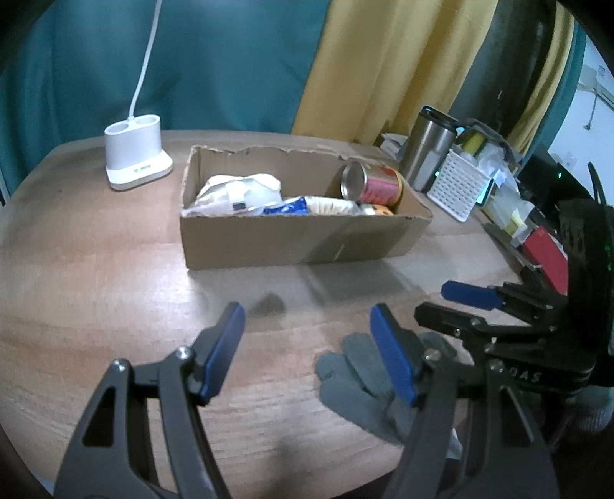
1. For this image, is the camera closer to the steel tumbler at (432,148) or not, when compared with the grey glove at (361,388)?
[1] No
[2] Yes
1
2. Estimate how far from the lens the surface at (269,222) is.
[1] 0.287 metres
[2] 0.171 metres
2
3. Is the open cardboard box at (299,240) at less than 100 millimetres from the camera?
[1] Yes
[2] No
2
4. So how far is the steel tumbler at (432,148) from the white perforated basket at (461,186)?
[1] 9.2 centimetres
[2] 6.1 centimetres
1
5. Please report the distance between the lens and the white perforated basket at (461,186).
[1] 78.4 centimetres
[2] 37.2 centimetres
2
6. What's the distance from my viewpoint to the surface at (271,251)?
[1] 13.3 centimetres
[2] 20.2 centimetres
2
